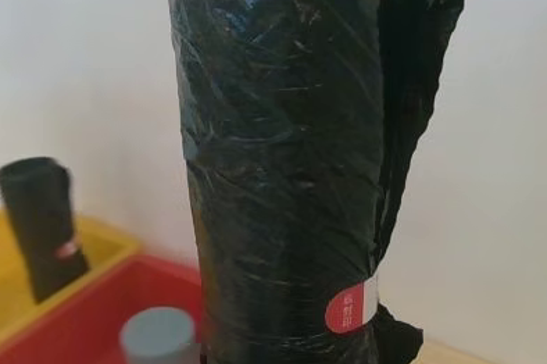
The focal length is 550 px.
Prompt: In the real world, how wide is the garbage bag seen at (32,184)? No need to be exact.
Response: around 45 mm

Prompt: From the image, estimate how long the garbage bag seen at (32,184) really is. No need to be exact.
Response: around 106 mm

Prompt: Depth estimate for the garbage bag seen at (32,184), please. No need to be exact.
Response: around 401 mm

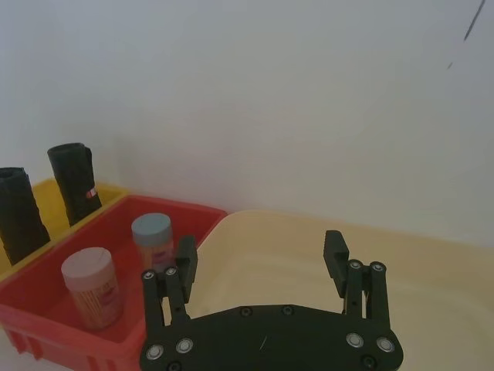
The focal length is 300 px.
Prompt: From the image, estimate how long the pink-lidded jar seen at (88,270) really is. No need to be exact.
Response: around 91 mm

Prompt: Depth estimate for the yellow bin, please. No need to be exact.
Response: around 511 mm

